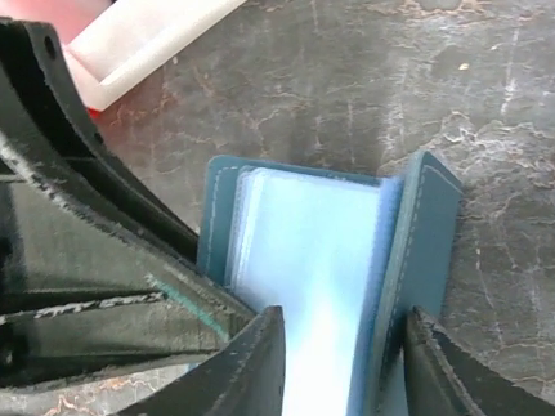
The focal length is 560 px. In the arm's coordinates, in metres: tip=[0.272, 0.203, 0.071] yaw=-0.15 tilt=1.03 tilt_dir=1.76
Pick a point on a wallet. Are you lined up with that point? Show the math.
Wallet: at (323, 245)
Spot straight below the gripper: (349, 316)
Offset right in the image ≈ -0.007 m
Offset up in the image ≈ 0.020 m
Image right, in the arm's axes = (cos(yaw), sin(yaw)) = (cos(-0.15), sin(-0.15)) = (0.989, -0.149)
Image up, in the arm's axes = (-sin(yaw), cos(yaw)) = (0.149, 0.989)
Move = offset right × image right + offset up × image up = -0.007 × (0.989, -0.149) + 0.020 × (0.149, 0.989) = (-0.004, 0.021) m
Target = tip + move = (0.272, 0.203) + (-0.004, 0.021) = (0.268, 0.224) m
Distance to move = √((-0.004)² + 0.021²) = 0.021 m
Lined up (within 0.02 m)? 0.021 ≥ 0.02, so no
